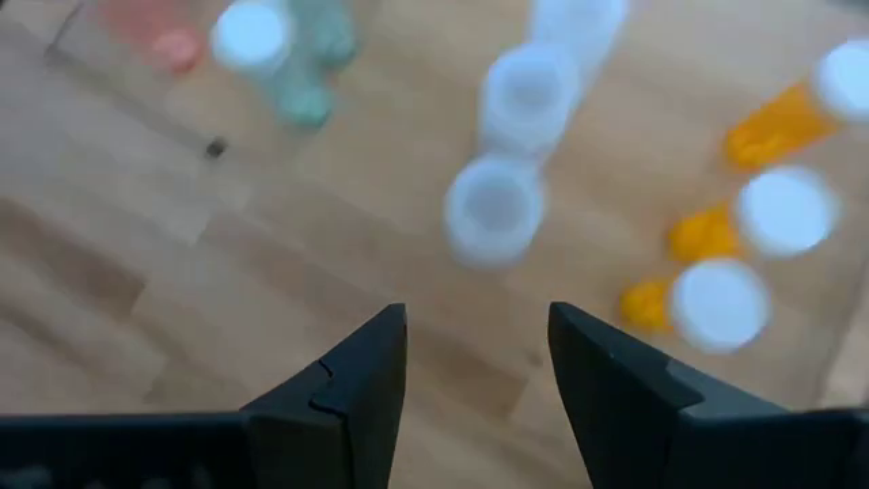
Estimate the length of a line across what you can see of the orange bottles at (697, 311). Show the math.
True span ≈ 2.4 cm
Edges: (683, 271), (712, 352)
Span in pixels = √((712 - 683)² + (352 - 271)²) = 86 px
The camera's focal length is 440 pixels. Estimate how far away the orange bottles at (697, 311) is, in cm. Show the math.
Distance = focal length · true span / span in pixels = 440 · 2.4 / 86 = 12.3 cm
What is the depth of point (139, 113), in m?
0.380
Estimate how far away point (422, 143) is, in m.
0.210
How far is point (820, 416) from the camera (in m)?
0.038
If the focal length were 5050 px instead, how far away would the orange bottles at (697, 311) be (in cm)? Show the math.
Distance = focal length · true span / span in pixels = 5050 · 2.4 / 86 = 140.9 cm
